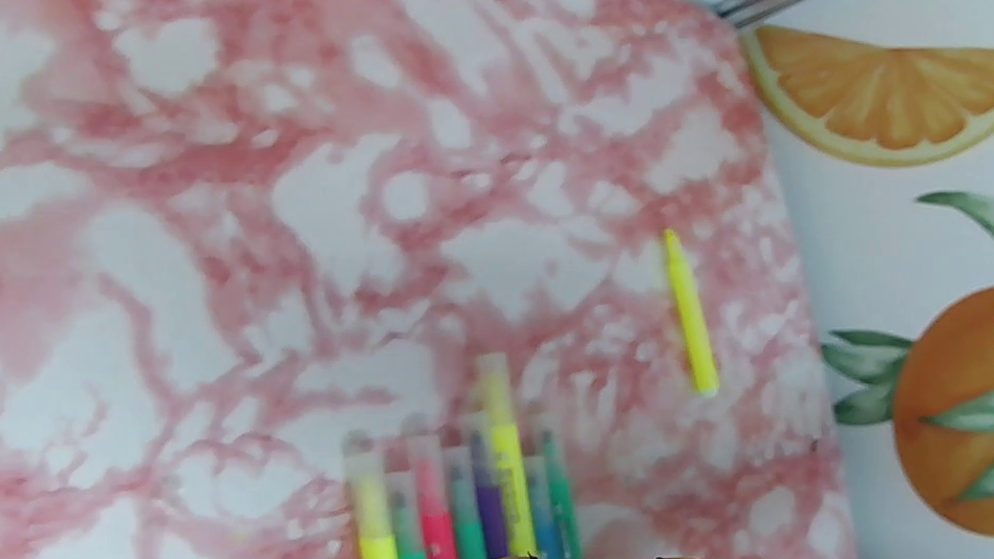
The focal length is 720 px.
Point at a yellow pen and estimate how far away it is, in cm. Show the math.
Pixel: (677, 266)
Endpoints: (670, 230), (709, 394)
Size in the image = √((709 - 670)² + (394 - 230)²) = 169 px
Actual size ≈ 11.9 cm
Distance = focal length · actual size / size in the image = 720 · 11.9 / 169 = 50.7 cm
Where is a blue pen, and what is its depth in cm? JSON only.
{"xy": [542, 509], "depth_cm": 33.4}
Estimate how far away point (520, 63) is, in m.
0.438
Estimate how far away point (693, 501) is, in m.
0.457
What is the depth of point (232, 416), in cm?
23.9
